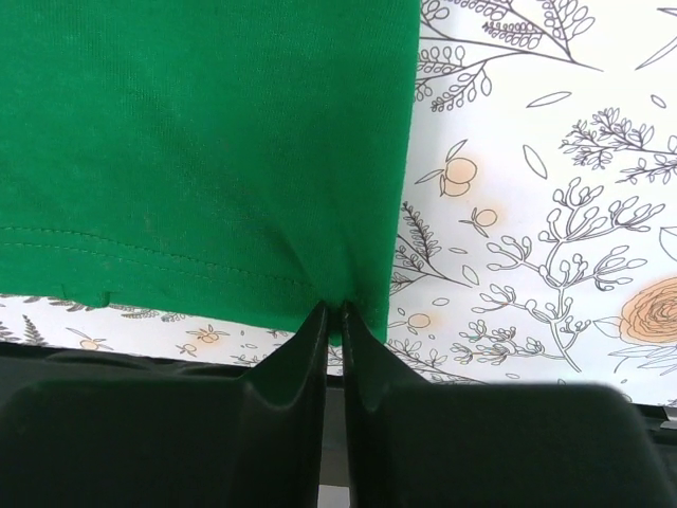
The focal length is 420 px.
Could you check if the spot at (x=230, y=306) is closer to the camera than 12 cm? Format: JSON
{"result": false}
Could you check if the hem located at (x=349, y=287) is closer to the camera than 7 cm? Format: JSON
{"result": false}
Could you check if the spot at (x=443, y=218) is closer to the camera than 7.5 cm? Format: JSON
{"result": false}
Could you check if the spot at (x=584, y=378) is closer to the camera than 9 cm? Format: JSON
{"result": false}
